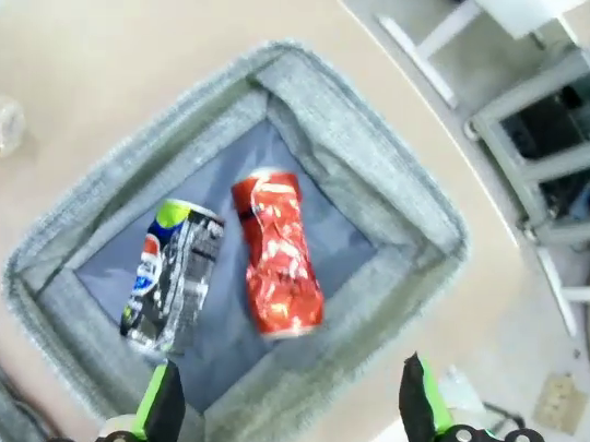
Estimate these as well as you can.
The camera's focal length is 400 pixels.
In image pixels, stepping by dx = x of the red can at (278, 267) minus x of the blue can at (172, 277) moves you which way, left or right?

right

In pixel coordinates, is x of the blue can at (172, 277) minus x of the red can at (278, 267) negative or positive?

negative

